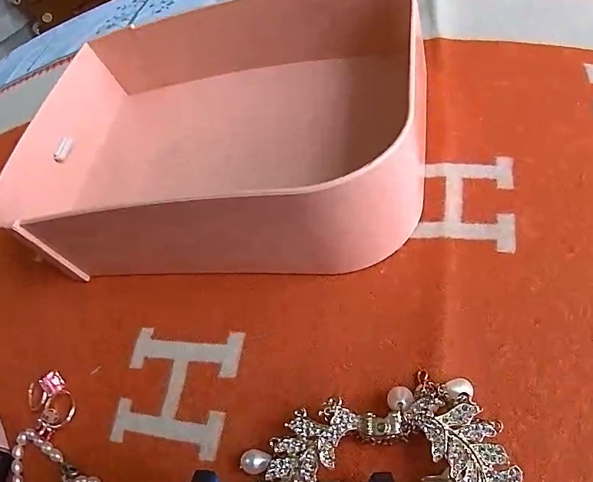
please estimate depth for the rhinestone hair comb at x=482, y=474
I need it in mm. The depth is 104 millimeters.
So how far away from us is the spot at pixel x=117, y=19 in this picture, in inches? Roughly 14.6 inches.
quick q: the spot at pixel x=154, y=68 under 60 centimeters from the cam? Yes.
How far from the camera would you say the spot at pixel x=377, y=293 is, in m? 0.151 meters or so.
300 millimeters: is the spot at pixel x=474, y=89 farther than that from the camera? No.
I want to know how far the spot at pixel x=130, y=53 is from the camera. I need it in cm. 23.8 centimeters, roughly.
